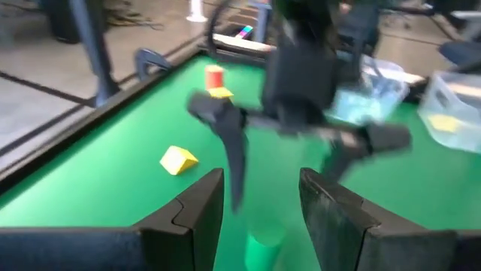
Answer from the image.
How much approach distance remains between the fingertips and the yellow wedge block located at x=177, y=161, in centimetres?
19.8 cm
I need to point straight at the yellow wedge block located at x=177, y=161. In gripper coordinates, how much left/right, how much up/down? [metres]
left: 0.097 m / down: 0.086 m
